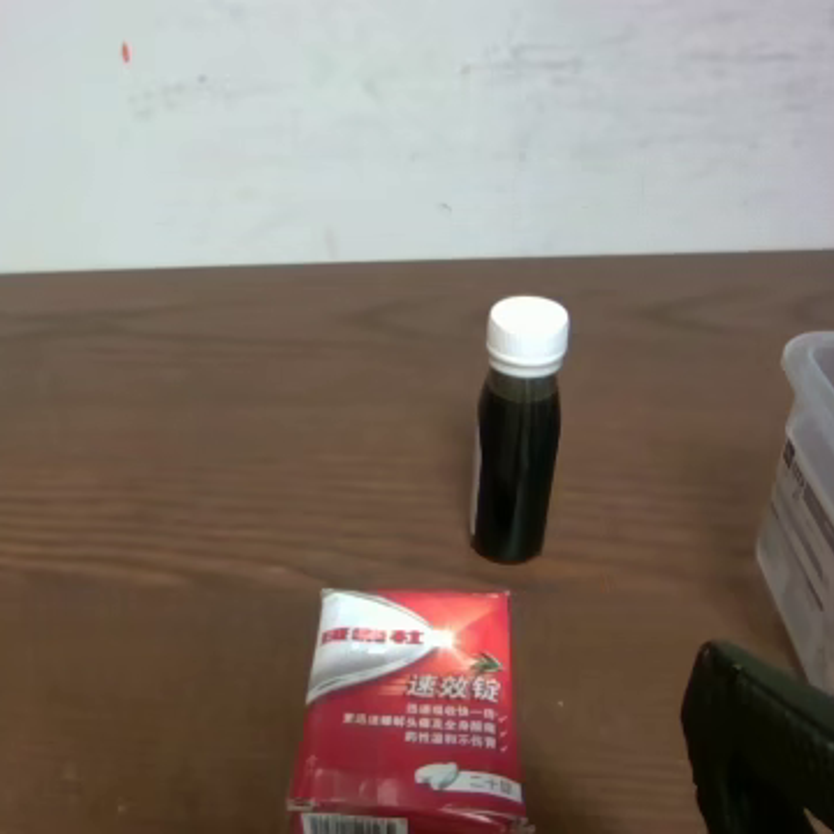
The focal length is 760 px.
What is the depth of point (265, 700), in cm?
28.1
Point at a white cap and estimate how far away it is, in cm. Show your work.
Position in the image: (527, 320)
Edge pixels: (487, 337), (566, 337)
Apparent span = 566 - 487 = 79 px
Real span ≈ 2.8 cm
Distance = focal length * real span / apparent span = 760 * 2.8 / 79 = 26.9 cm
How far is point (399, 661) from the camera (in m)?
0.220
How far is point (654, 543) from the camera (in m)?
0.334
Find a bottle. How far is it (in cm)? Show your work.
Position in the image: (517, 401)
Edge pixels: (478, 426), (559, 433)
Apparent span = sqrt((559 - 478)^2 + (433 - 426)^2) = 81 px
Real span ≈ 3.1 cm
Distance = focal length * real span / apparent span = 760 * 3.1 / 81 = 29.1 cm
